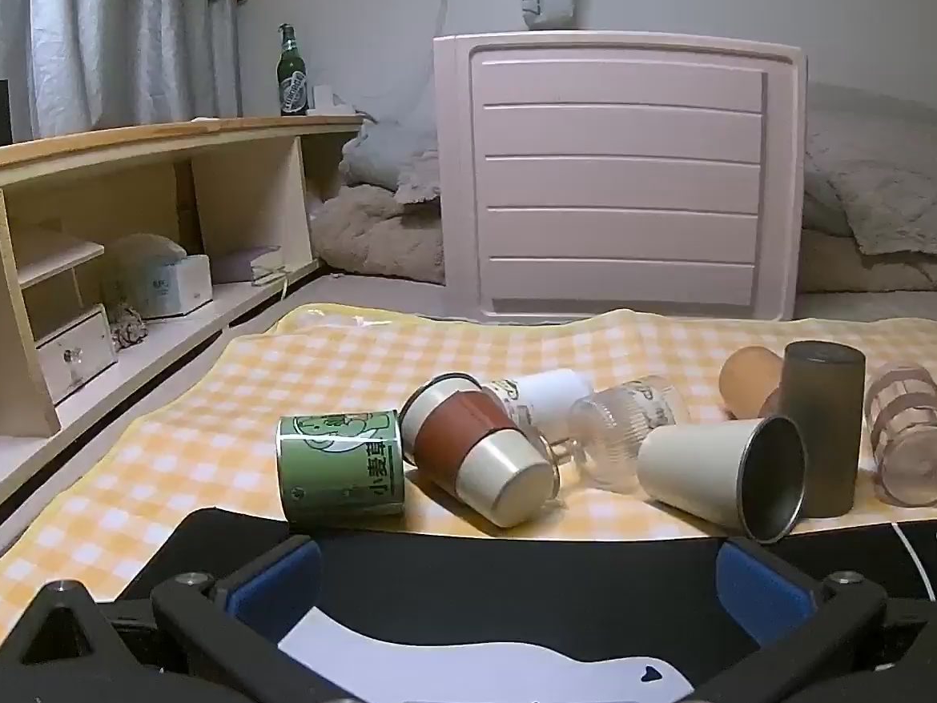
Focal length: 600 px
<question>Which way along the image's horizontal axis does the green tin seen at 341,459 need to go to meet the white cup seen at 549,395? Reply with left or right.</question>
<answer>right</answer>
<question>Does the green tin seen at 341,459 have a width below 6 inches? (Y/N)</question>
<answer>Y</answer>
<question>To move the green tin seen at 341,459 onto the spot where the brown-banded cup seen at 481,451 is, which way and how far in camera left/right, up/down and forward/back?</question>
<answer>3.5 inches right, 0.1 inches up, 1.1 inches forward</answer>
